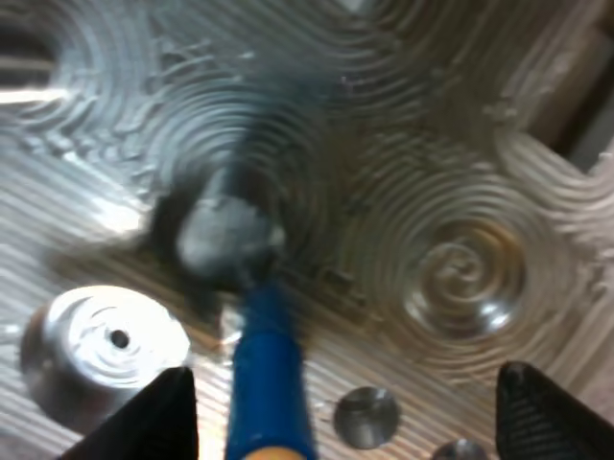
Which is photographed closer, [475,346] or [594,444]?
[594,444]

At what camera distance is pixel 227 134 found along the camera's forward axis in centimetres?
13.4

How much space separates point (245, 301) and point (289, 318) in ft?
0.039

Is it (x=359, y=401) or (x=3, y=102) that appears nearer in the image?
(x=3, y=102)

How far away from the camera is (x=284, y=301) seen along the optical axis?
14.6cm

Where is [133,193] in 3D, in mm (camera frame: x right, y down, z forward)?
(-42, -11, 135)

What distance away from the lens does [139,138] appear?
132 mm

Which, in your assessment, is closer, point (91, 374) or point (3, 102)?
point (3, 102)

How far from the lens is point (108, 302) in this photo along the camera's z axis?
0.142m

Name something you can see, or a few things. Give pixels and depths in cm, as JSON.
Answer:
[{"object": "fixture", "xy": [460, 144], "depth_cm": 14.0}]

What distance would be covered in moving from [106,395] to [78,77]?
0.257ft

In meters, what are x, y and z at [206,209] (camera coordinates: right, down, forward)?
(-0.025, -0.007, 0.138)

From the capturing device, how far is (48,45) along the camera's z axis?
12.5cm

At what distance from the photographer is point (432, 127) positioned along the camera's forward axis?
0.453 feet

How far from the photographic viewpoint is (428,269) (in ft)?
0.484

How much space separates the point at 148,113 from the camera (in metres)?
0.131

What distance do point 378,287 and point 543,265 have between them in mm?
43

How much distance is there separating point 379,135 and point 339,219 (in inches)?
0.87
